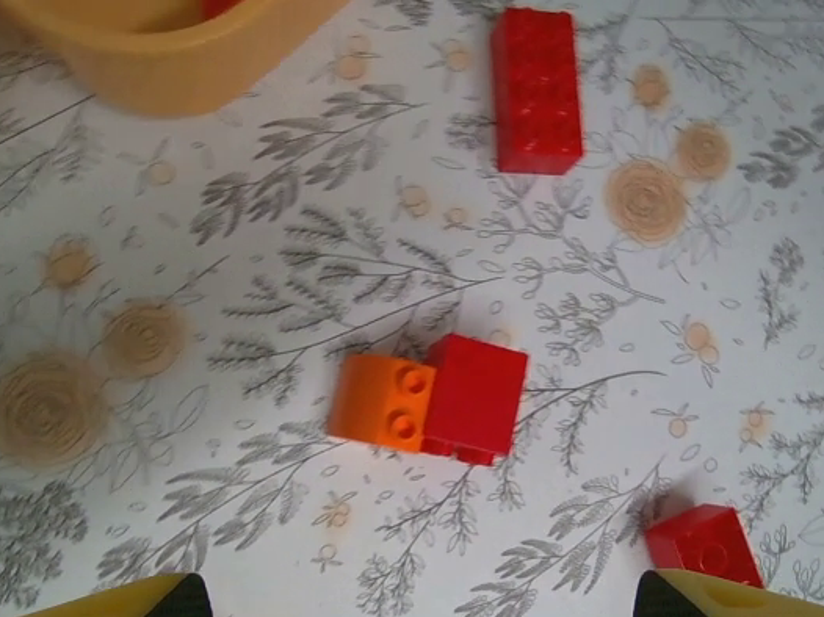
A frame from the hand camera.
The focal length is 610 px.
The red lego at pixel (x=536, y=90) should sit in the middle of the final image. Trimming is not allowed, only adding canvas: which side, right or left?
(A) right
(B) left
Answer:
(A)
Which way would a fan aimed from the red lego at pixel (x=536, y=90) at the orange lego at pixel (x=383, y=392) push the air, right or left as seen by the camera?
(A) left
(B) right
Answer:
(A)
